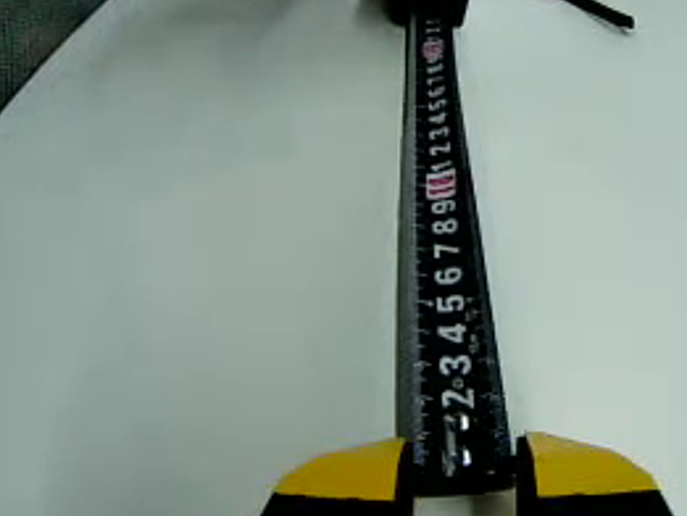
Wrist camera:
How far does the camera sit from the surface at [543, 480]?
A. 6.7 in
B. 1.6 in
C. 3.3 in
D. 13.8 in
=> C
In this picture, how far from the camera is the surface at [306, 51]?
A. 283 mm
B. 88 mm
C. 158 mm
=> A
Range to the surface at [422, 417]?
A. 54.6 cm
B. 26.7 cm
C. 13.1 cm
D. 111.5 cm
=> C
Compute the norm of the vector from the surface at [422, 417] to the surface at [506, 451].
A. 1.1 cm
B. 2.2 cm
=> B
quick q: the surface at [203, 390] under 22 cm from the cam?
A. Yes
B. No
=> A
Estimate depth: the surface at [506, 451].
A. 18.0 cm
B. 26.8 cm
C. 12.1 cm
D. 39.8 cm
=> C
